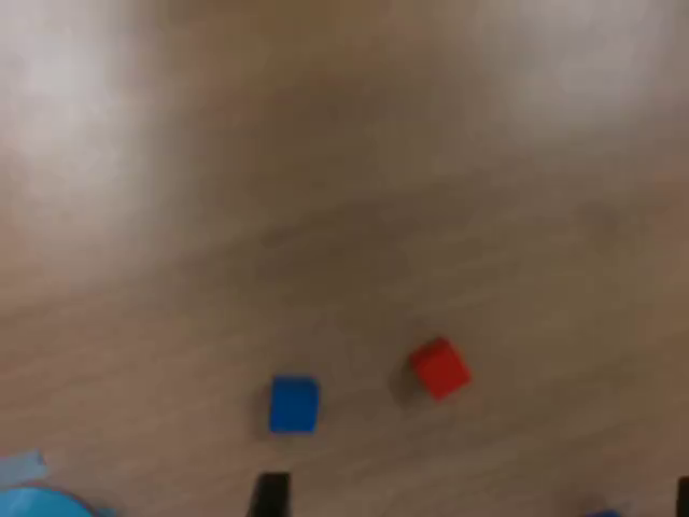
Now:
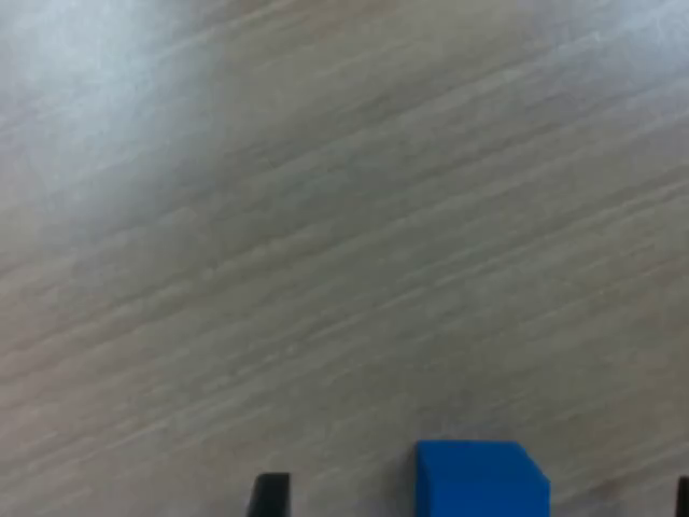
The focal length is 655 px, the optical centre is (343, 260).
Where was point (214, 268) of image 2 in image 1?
[192, 298]
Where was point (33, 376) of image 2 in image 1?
[107, 338]
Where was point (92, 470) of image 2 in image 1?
[130, 380]
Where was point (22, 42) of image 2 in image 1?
[115, 194]
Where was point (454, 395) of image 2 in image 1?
[291, 358]
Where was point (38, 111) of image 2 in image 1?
[120, 224]
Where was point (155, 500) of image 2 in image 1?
[157, 395]
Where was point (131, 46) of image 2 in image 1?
[165, 201]
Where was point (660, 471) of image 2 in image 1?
[372, 394]
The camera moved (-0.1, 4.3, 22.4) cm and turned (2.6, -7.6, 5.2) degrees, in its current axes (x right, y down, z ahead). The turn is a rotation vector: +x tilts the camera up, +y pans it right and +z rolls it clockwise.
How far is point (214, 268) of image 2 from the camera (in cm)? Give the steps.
Match in image 1: (192, 298)
Lens distortion: small
Corrected for the turn = (192, 298) rotated by (-2.6, 7.6, -5.2) degrees = (286, 336)
Parallax in x = 286 - 214 = 72 px
Pixels from centre = 286 - 343 = -57 px
Depth = (focal length * move right - pixels from centre * move ahead) / parallax = (655 * (-0.1) - (-57) * 22.4) / 72 = (-65.5 - (-1276.8)) / 72 = 1211.3 / 72 = 16.8 cm
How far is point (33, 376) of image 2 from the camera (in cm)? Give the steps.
Match in image 1: (107, 338)
Lens distortion: small
Corrected for the turn = (107, 338) rotated by (-2.6, 7.6, -5.2) degrees = (209, 382)
Parallax in x = 209 - 33 = 176 px
Pixels from centre = 209 - 343 = -134 px
Depth = (focal length * move right - pixels from centre * move ahead) / parallax = (655 * (-0.1) - (-134) * 22.4) / 176 = (-65.5 - (-3001.6)) / 176 = 2936.1 / 176 = 16.7 cm
